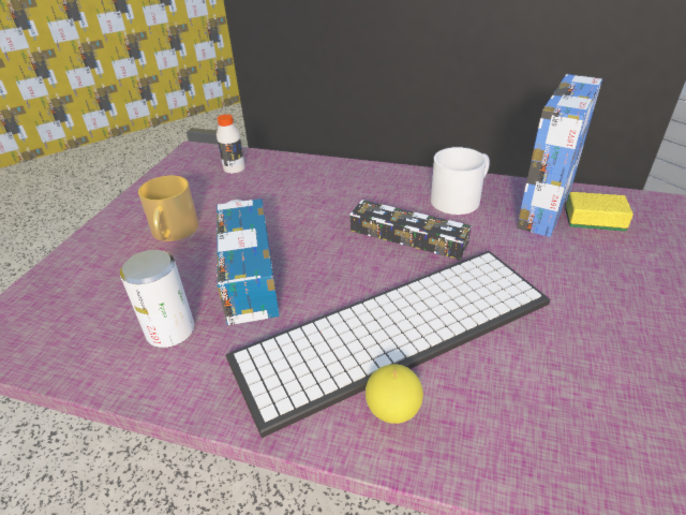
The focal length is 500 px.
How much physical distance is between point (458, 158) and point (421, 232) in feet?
0.68

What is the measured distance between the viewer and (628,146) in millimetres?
1202

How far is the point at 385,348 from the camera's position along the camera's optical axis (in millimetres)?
640

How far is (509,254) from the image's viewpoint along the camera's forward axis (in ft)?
2.64

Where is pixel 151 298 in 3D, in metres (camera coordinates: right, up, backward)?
(-0.236, -0.051, -0.616)

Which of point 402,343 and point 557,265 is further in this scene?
point 557,265

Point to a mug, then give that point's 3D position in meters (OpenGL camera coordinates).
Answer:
(458,185), at (0.199, 0.125, -0.863)

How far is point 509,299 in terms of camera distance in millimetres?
700

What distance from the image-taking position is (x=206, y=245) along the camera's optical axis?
0.85 metres

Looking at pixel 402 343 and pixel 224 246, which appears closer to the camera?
pixel 402 343

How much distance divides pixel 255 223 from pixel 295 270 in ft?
0.32

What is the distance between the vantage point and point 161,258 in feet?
2.07

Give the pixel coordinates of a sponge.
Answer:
(598, 211)

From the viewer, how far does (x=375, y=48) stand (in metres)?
1.23

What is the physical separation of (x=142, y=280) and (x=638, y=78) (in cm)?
111.3

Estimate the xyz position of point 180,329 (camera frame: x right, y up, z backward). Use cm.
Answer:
(-21.6, -9.6, -66.6)

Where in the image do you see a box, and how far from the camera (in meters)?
(411, 229), 0.807 meters

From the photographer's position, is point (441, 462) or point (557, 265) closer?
point (441, 462)

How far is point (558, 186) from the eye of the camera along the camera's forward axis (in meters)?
0.78

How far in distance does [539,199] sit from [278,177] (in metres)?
0.51
